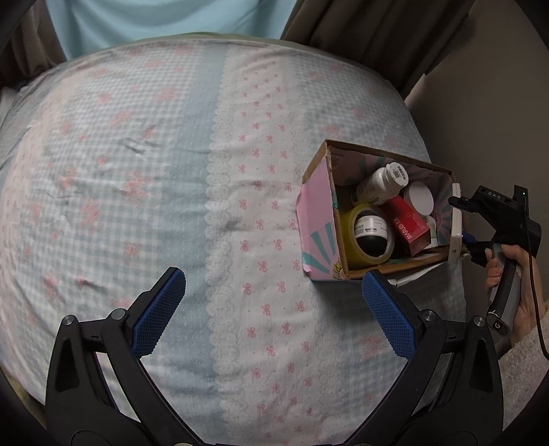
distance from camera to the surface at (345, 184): 0.346 meters
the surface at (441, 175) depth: 0.335 meters
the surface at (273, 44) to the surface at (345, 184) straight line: 0.486 meters
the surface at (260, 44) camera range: 0.469 meters
